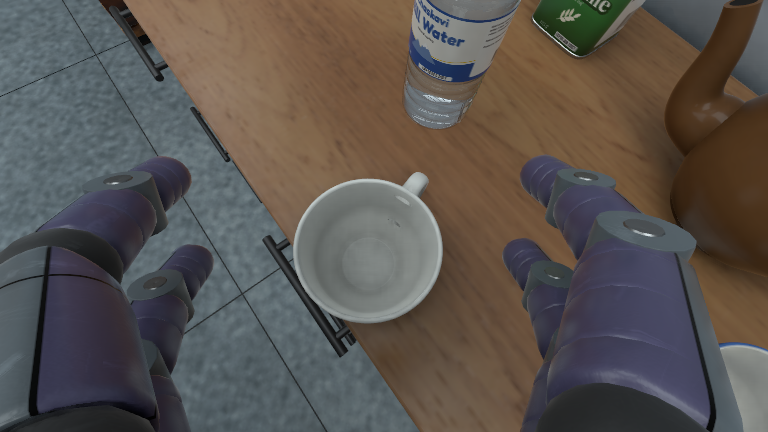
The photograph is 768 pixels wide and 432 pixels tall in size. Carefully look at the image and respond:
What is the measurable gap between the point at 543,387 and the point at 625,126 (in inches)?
12.14

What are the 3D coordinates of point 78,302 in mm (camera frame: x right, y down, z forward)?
(-54, 15, 56)

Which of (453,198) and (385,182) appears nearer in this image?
(385,182)

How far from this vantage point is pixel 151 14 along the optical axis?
32.0 cm

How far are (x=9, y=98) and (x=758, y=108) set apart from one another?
6.546 feet

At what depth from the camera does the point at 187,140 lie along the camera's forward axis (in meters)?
1.194

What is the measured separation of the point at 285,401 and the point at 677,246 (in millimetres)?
1065

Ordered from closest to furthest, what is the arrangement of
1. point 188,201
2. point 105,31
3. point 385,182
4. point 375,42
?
1. point 385,182
2. point 375,42
3. point 188,201
4. point 105,31

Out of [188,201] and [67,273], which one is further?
[188,201]

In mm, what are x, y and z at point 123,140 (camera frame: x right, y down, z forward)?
(-967, -280, 1181)

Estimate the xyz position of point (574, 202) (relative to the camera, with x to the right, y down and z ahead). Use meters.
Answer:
(0.062, -0.004, 0.104)

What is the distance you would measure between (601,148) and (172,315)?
0.343 m

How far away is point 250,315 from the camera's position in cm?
99.9

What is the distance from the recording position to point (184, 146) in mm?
1185

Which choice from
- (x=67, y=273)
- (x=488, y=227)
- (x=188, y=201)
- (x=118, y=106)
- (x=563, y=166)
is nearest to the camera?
(x=67, y=273)

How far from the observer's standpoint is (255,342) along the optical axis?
0.974m

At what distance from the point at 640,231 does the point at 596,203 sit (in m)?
0.020

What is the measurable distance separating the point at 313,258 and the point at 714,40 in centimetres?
30.4

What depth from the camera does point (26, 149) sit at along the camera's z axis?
1150 mm

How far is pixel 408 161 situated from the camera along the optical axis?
0.278 m

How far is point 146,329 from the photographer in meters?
0.107

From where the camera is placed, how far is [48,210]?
3.542 ft

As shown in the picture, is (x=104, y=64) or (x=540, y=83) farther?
(x=104, y=64)
